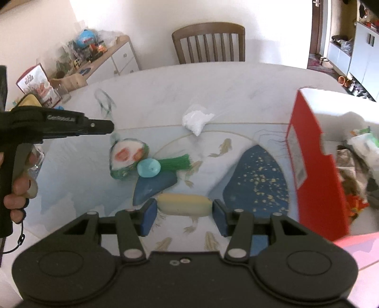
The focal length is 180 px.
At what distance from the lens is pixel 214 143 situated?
31.2 cm

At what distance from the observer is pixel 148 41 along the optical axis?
3.283ft

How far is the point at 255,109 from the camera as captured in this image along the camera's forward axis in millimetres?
346

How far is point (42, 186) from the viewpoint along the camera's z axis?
34.2cm

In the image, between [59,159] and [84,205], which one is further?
[59,159]

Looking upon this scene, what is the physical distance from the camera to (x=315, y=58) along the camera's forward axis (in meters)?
1.864

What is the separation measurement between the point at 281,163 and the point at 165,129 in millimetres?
232

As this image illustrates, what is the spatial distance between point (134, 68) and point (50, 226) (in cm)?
115.1

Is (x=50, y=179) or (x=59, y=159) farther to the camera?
(x=59, y=159)

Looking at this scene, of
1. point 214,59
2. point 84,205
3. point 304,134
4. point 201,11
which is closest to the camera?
point 304,134

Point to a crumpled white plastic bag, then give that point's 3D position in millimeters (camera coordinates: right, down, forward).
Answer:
(197,119), at (21, -80, 328)

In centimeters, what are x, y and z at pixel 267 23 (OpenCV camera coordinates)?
(52.6, -88.9, 78.5)

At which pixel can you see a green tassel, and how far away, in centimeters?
[177, 163], 29.4 centimeters

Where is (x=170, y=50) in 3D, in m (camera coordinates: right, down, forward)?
(-0.109, -0.779, 1.052)

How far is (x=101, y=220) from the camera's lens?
0.276 ft

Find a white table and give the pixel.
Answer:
(237,89)

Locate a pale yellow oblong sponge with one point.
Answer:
(184, 204)

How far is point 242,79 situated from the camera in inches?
16.53

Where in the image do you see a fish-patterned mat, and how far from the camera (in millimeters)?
(258, 180), 254 millimeters

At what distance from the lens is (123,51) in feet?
3.060

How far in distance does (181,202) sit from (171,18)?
1.193 m

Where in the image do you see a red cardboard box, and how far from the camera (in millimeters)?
(315, 165), 169 millimeters

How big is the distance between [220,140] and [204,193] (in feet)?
0.354
